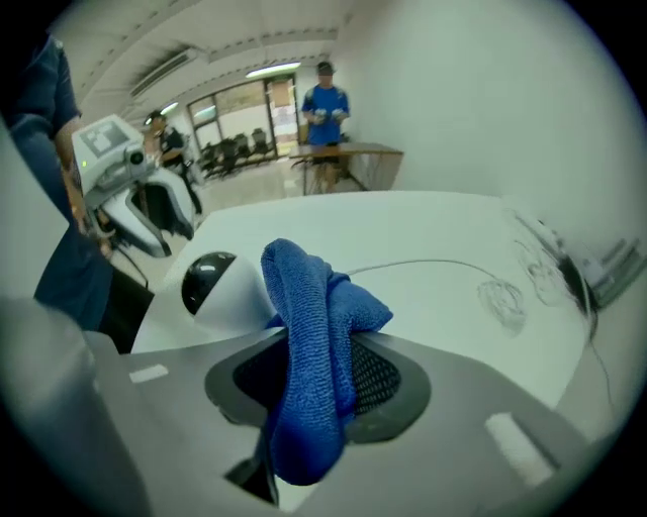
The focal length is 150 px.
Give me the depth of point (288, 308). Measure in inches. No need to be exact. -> 4 inches
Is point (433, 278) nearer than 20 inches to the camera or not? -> yes
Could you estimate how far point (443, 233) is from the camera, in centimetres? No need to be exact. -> 26 centimetres
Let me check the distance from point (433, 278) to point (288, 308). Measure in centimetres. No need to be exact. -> 21 centimetres
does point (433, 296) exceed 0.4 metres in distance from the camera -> no
